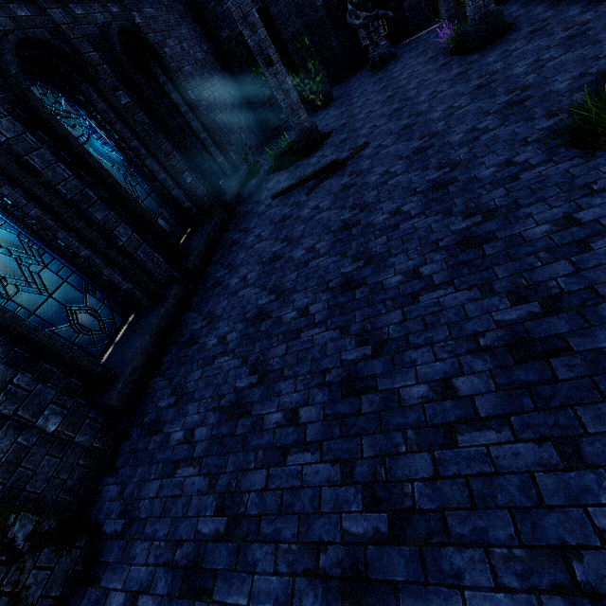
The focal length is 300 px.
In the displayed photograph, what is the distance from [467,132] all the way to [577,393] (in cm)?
478

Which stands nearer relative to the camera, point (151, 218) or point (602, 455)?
point (602, 455)

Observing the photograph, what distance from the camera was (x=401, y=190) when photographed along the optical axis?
500 cm

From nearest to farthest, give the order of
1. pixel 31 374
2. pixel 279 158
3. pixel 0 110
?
1. pixel 31 374
2. pixel 0 110
3. pixel 279 158

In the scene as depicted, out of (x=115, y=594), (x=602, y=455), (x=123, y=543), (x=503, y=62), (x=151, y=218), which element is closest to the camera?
(x=602, y=455)

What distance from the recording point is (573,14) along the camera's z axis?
6.06 m

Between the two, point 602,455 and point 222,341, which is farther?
point 222,341

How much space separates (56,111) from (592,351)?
838 centimetres

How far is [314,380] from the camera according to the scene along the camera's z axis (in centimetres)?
330

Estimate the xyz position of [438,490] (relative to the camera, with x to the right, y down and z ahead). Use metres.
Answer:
(0.94, 1.29, 2.10)

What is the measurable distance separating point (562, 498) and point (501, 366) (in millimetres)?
906

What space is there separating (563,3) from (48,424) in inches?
488

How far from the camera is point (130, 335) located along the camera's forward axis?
16.8ft

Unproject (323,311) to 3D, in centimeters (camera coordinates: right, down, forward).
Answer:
(27, 12, 399)

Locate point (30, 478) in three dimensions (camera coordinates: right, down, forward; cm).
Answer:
(-311, 201, 346)

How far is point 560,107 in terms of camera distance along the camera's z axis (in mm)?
4266

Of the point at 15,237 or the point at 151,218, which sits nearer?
the point at 15,237

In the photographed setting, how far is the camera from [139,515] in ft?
10.9

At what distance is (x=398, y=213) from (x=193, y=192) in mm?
5064

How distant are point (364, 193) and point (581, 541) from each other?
17.0 ft

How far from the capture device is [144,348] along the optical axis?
188 inches

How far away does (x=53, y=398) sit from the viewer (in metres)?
3.82

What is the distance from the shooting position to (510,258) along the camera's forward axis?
304cm
